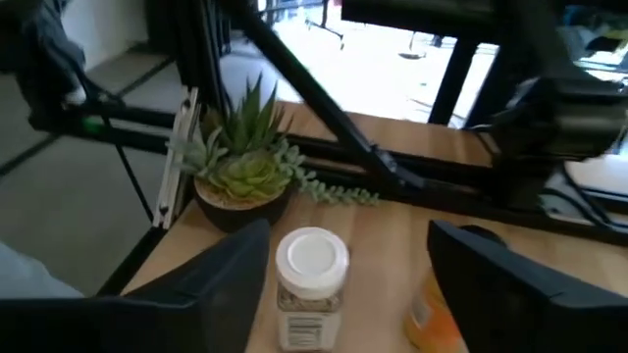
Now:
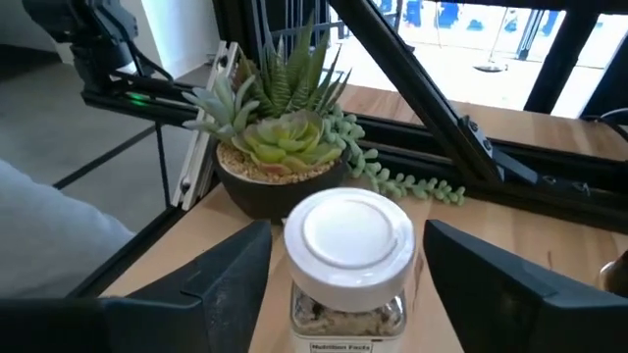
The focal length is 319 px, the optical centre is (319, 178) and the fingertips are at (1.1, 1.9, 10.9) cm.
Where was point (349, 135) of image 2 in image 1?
[294, 164]
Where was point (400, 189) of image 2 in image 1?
[333, 198]
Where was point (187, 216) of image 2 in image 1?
[169, 233]
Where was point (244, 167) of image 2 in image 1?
[220, 197]
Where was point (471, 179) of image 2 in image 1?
[382, 187]
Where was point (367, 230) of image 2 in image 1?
[319, 253]
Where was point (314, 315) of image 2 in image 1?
[290, 300]
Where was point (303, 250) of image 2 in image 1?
[287, 268]
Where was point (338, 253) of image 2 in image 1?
[306, 268]
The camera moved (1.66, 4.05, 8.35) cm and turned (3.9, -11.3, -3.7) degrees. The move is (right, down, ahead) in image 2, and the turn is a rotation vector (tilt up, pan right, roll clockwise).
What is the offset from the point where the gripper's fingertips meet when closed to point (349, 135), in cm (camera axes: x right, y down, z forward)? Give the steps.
Same point in image 1: (294, 164)
Lens distortion: small
Without the rotation = (294, 164) rotated by (-3.9, 11.3, 3.7) degrees = (357, 186)
Disparity in y = 186 - 135 = 51 px
Pixels from centre = 186 - 178 = 8 px
Depth = (focal length * move down - pixels from centre * move ahead) / disparity = (319 * 4.05 - 8 * 8.35) / 51 = (1291.95 - 66.8) / 51 = 1225.15 / 51 = 24.0 cm
Right of the camera = (x - centre x) * depth / focal length = (349 - 319) * 24.0 / 319 = 2.3 cm
Down from the camera = (y - centre y) * depth / focal length = (135 - 178) * 24.0 / 319 = -3.2 cm
From the fingertips = (right, down, depth) - fingertips = (2.3, -3.2, 24.0) - (1.1, 1.9, 10.9) = (1.2, -5.1, 13.1) cm
Between the fingers? no
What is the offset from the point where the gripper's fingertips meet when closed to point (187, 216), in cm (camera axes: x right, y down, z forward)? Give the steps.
Same point in image 1: (169, 233)
Lens distortion: small
Without the rotation = (169, 233) rotated by (-3.9, 11.3, 3.7) degrees = (235, 244)
Disparity in x = 235 - 187 = 48 px
Pixels from centre = 235 - 319 = -84 px
Depth = (focal length * move right - pixels from centre * move ahead) / disparity = (319 * 1.66 - (-84) * 8.35) / 48 = (529.54 - (-701.4)) / 48 = 1230.94 / 48 = 25.6 cm
Right of the camera = (x - centre x) * depth / focal length = (187 - 319) * 25.6 / 319 = -10.6 cm
Down from the camera = (y - centre y) * depth / focal length = (216 - 178) * 25.6 / 319 = 3.0 cm
From the fingertips = (right, down, depth) - fingertips = (-10.6, 3.0, 25.6) - (1.1, 1.9, 10.9) = (-11.7, 1.1, 14.7) cm
Between the fingers? no
